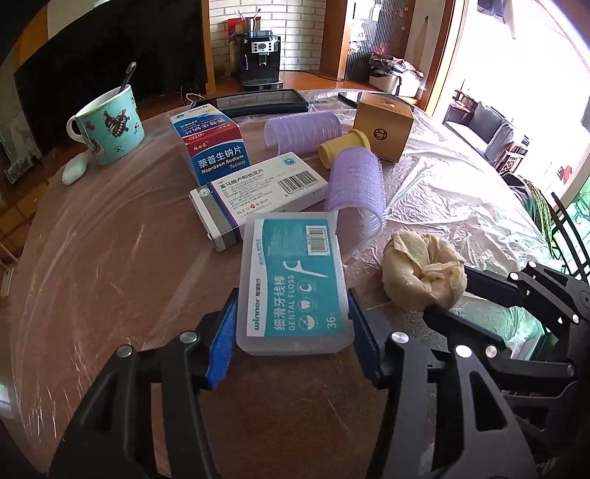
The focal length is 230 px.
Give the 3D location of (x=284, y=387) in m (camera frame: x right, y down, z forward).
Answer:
(-0.004, 0.077, 0.101)

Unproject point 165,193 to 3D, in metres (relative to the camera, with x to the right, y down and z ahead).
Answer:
(-0.112, -0.041, 0.173)

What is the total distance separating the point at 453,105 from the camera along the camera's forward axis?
5.170 ft

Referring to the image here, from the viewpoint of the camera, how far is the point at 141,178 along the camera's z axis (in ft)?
0.606

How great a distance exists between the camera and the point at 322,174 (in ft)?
0.640

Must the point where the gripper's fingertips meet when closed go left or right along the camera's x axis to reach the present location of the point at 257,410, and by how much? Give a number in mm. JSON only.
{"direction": "left", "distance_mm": 18}

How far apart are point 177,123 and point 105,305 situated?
6.34 inches

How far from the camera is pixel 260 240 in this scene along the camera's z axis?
0.399ft

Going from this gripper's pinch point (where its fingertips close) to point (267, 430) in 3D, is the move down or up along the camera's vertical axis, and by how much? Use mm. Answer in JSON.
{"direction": "down", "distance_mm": 63}

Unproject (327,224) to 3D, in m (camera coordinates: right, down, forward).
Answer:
(0.020, -0.009, 0.130)

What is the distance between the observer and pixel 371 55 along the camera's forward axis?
113.1 centimetres

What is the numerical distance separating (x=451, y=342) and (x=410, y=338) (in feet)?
0.155

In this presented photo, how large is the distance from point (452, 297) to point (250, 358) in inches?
4.64

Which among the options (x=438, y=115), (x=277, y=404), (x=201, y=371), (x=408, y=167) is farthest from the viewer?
(x=438, y=115)

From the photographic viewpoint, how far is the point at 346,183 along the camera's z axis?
14.2 centimetres

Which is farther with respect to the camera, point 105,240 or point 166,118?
point 166,118

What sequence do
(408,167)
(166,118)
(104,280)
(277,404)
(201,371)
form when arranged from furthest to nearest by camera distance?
(166,118)
(408,167)
(104,280)
(277,404)
(201,371)

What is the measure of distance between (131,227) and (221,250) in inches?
3.43

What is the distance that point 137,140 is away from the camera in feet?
0.718

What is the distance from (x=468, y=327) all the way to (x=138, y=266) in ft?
0.676

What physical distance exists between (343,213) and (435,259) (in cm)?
7.7

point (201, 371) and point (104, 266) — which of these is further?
point (104, 266)

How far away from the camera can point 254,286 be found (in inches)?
4.15

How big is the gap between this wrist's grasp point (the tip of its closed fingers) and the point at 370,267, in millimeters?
56

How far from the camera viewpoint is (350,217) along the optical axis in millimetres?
168

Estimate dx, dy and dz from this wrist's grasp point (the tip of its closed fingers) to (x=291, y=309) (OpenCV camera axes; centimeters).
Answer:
(-0.1, -0.4, -3.1)

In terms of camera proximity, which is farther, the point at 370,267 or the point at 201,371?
the point at 370,267
